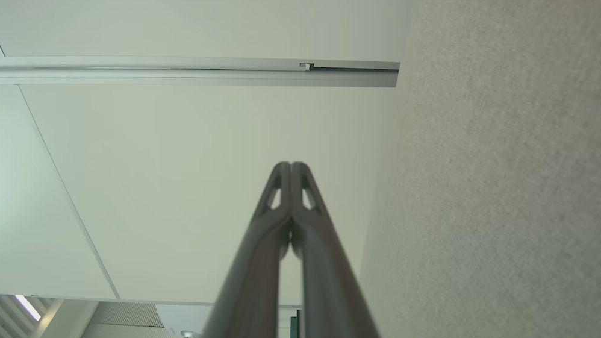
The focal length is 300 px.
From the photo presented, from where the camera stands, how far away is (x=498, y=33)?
0.19 metres

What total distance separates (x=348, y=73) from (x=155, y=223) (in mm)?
823

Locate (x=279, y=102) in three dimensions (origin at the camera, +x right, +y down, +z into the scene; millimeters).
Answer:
(-57, -175, 763)

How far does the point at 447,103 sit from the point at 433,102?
0.03 meters

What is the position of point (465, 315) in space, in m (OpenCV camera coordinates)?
(0.132, 0.117, 0.240)

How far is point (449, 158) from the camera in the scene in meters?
0.26

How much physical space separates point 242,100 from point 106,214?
0.67 meters

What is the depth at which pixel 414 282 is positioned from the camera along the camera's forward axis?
0.34 meters

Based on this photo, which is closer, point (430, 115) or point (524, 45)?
point (524, 45)

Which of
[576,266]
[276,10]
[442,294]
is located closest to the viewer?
[576,266]

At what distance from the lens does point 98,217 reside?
40.07 inches

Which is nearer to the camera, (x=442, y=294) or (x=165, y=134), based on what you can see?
(x=442, y=294)

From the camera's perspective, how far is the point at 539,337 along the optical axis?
172 millimetres

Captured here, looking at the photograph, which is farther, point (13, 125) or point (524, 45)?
point (13, 125)

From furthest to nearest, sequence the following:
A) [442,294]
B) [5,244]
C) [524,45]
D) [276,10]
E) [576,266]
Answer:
[5,244] → [276,10] → [442,294] → [524,45] → [576,266]

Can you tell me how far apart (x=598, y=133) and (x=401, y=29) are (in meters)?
0.61

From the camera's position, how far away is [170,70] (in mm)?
717

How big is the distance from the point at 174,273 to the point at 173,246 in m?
0.17

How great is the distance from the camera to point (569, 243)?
5.92 inches

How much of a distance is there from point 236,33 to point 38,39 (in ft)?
1.58

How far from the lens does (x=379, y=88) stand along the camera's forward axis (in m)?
0.75

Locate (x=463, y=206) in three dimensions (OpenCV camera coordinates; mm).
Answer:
(131, 30, 238)

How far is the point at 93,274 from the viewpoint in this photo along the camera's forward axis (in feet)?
3.95
